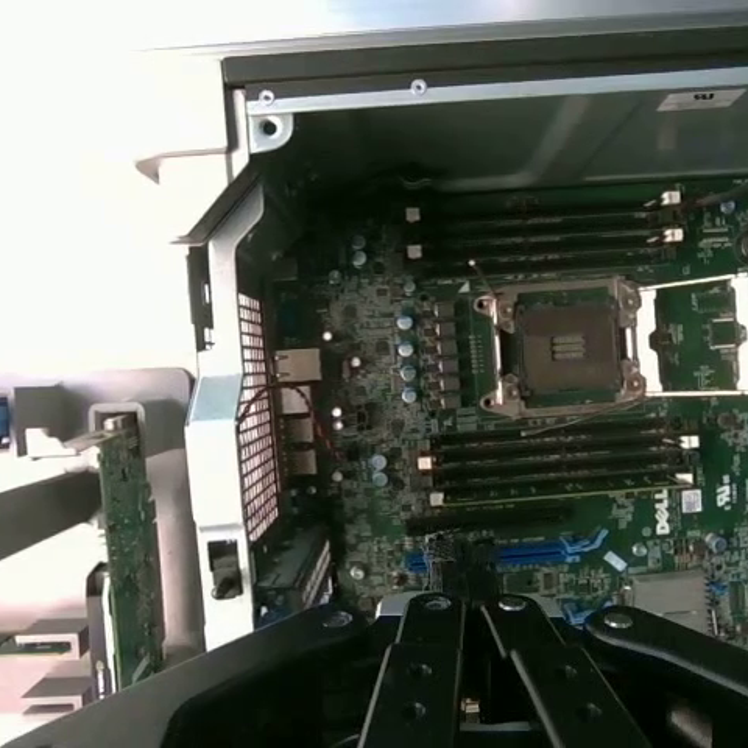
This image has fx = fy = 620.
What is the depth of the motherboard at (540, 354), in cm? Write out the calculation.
Actual size ≈ 23.2 cm
Edges: (535, 192), (549, 595)
Size in the image = √((549 − 535)² + (595 − 192)²) = 403 px
Distance = focal length × actual size / size in the image = 620 × 23.2 / 403 = 35.7 cm
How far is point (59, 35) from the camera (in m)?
0.361
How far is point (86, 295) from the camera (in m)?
0.368
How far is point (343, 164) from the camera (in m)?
0.281
